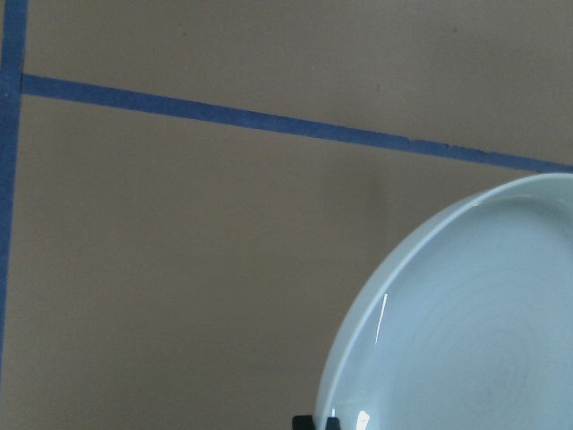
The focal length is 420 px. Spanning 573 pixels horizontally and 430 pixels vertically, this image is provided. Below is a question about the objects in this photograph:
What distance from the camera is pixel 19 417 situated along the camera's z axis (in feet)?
0.748

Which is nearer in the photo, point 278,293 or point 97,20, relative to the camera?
point 97,20

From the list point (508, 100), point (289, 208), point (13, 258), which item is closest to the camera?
point (13, 258)

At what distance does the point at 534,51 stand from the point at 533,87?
0.085ft

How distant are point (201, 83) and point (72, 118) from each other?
0.071 metres

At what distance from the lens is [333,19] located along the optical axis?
0.260m

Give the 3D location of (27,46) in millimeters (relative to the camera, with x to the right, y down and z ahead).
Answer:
(-130, -89, 211)

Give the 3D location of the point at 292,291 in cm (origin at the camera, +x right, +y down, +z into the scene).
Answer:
(0.4, 4.4, 27.0)

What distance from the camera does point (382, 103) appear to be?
276 mm

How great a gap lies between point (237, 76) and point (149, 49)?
49mm

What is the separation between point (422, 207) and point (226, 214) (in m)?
0.137

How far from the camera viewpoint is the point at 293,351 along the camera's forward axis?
0.275m

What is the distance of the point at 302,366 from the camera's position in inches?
10.92

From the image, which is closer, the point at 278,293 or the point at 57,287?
the point at 57,287

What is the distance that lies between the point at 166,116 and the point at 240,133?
0.043m

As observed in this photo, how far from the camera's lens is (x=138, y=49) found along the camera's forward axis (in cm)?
22.7

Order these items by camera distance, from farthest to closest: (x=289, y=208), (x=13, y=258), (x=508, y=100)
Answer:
1. (x=508, y=100)
2. (x=289, y=208)
3. (x=13, y=258)

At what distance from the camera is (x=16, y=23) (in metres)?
0.208

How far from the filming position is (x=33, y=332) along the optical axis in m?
0.226

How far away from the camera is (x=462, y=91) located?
0.295 meters

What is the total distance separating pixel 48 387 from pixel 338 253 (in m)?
0.185

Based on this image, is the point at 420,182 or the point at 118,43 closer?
the point at 118,43

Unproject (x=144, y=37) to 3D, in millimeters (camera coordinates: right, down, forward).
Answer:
(-76, -100, 227)
